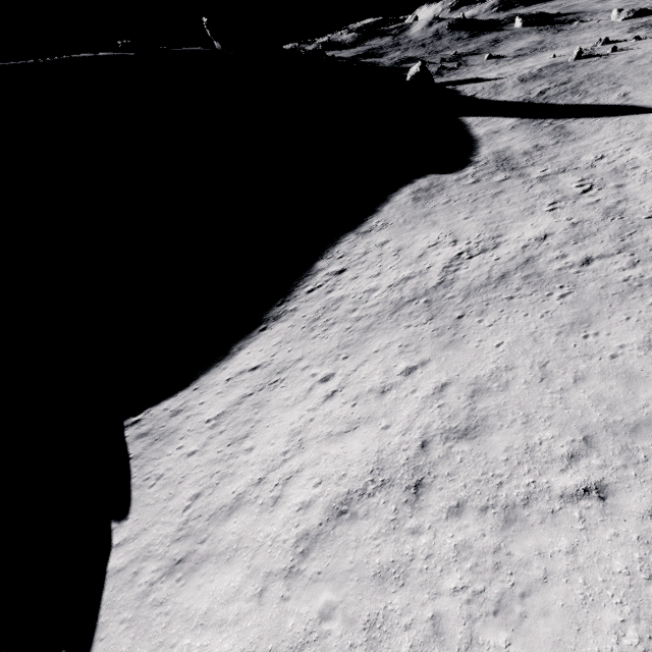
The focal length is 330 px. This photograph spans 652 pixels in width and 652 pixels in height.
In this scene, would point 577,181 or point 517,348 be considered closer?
point 517,348

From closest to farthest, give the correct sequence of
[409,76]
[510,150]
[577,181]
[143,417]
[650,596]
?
[650,596]
[143,417]
[577,181]
[510,150]
[409,76]

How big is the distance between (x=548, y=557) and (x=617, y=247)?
14182 millimetres

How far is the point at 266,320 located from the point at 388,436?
415 inches

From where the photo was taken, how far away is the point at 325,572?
8141 mm

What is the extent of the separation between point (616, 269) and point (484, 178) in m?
15.6

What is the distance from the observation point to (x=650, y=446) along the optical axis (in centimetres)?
803

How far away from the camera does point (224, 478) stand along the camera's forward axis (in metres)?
11.4

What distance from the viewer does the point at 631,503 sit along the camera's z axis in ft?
23.8

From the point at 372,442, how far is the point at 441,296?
823 centimetres

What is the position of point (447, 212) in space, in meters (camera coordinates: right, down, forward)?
(8.42, -7.86, 22.55)

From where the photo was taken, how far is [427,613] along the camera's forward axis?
272 inches

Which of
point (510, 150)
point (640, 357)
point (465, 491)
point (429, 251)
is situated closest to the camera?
point (465, 491)

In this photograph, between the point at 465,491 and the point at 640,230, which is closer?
the point at 465,491

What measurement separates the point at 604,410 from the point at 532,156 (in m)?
26.9

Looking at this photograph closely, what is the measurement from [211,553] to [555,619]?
27.6 feet

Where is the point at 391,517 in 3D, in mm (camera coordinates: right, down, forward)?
(1751, 5090, 8688)

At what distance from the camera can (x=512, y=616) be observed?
6.46 m

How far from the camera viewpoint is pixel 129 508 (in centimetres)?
1138

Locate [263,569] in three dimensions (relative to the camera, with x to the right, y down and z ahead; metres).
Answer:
(-1.66, 6.46, 8.63)

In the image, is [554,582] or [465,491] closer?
[554,582]

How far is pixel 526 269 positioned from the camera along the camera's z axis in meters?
15.3

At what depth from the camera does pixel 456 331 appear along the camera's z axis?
44.2ft
